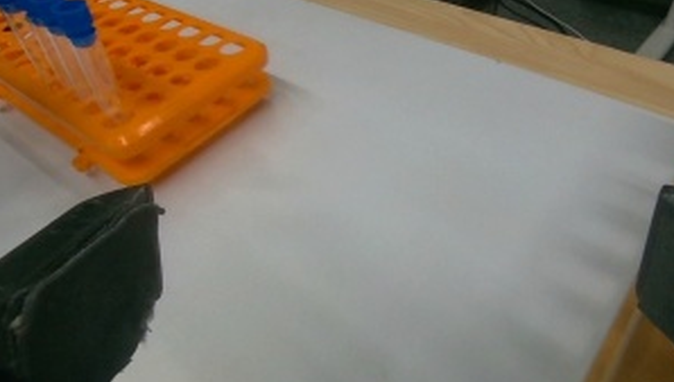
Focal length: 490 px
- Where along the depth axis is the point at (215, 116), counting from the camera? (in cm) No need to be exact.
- 32 cm
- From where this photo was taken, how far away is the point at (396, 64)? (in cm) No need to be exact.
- 38 cm
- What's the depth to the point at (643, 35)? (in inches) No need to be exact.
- 58 in
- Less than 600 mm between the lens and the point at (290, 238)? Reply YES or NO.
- YES
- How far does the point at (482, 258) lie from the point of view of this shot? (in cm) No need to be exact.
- 25 cm
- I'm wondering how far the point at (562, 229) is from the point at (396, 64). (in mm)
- 184 mm
